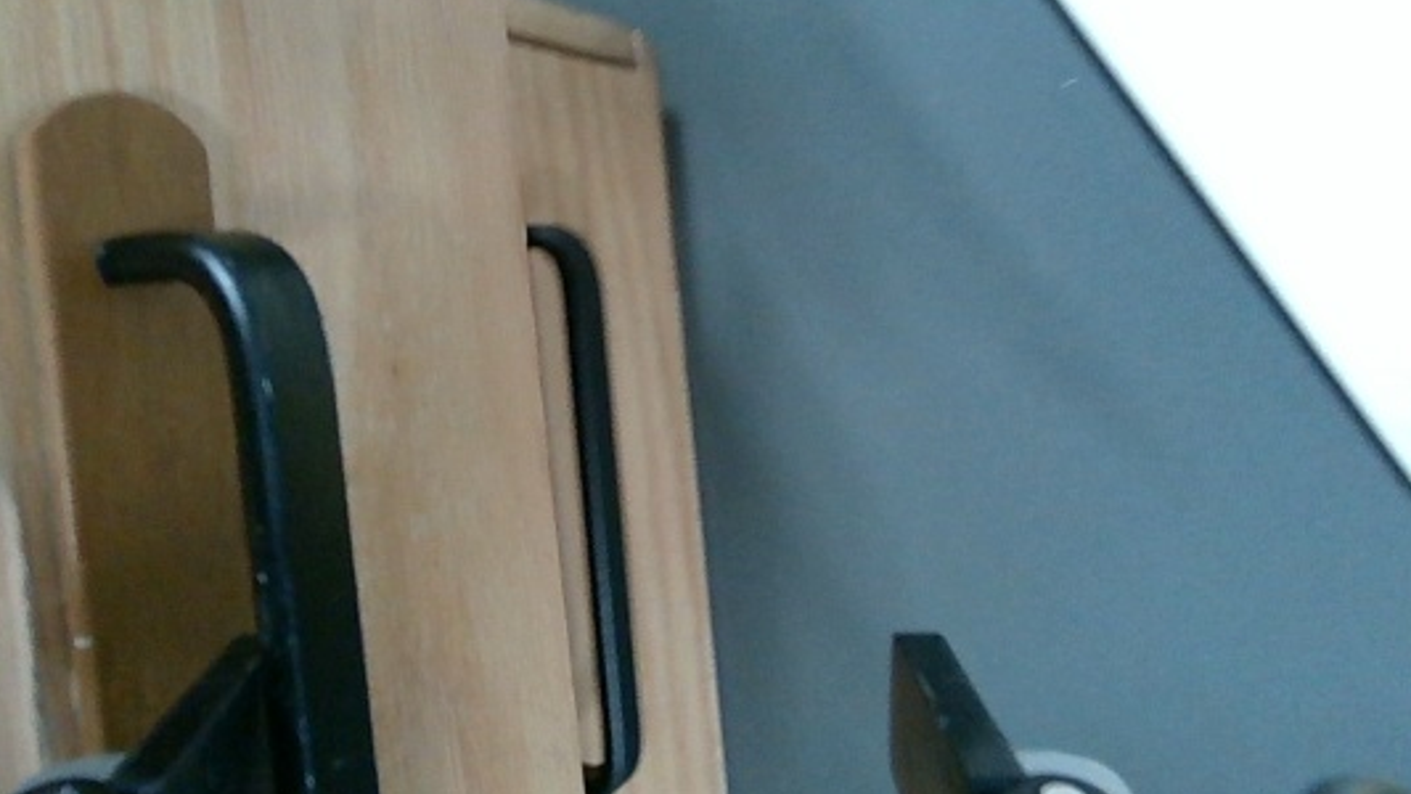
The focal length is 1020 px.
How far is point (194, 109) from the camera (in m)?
0.17
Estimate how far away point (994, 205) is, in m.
0.36
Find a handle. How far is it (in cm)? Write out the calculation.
Location: (583, 295)
Edges: (560, 228), (619, 783)
Span in the image = sqrt((619 - 560)^2 + (783 - 228)^2) = 558 px
Actual span: about 16.6 cm
Depth = focal length * actual span / span in the image = 1020 * 16.6 / 558 = 30.3 cm
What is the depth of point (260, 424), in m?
0.13
